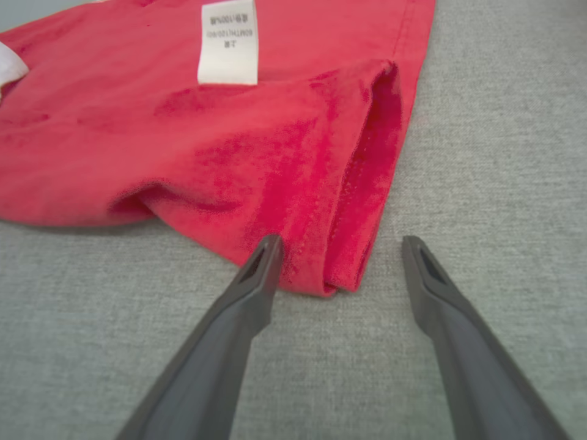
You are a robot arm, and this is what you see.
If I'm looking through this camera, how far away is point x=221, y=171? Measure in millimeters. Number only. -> 113
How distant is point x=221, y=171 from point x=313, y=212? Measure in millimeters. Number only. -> 37
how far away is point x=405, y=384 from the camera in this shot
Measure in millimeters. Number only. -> 82
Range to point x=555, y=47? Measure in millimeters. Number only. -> 134
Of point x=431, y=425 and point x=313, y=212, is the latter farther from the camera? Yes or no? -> yes
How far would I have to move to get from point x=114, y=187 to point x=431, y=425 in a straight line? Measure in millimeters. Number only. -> 128
